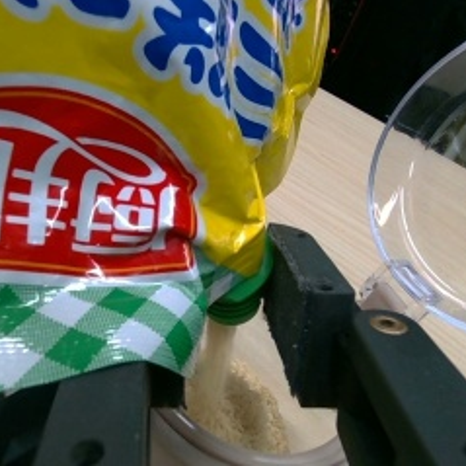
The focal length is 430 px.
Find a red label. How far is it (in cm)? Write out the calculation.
Pixel: (49, 188)
Endpoints: (42, 271), (55, 88)
Span in pixels = √((55 - 42)² + (271 - 88)²) = 183 px
Physical span ≈ 2.8 cm
Depth = focal length × physical span / span in pixels = 430 × 2.8 / 183 = 6.6 cm
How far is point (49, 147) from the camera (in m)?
0.06
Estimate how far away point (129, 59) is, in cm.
6.4
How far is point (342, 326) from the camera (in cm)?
7.7
